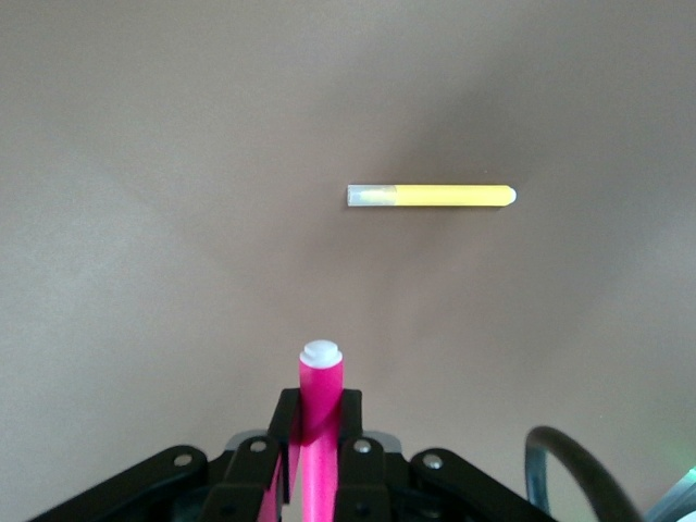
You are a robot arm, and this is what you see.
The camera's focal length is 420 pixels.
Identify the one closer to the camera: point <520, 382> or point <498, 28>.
point <498, 28>
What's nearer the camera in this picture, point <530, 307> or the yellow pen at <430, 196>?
the yellow pen at <430, 196>
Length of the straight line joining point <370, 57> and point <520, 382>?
12.1 inches
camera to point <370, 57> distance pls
11.5 inches
